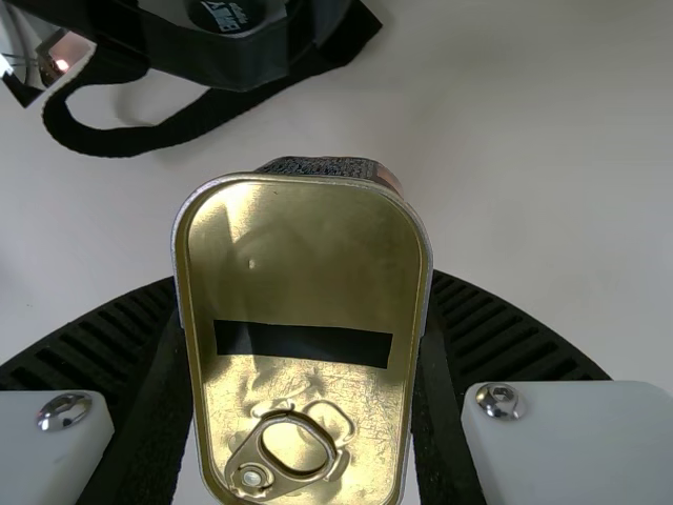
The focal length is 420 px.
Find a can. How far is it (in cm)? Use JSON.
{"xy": [302, 270], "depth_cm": 9.0}
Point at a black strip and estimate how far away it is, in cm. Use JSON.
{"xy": [302, 342], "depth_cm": 9.5}
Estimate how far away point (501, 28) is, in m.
0.228
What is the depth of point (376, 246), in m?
0.088
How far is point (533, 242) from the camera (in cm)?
24.0
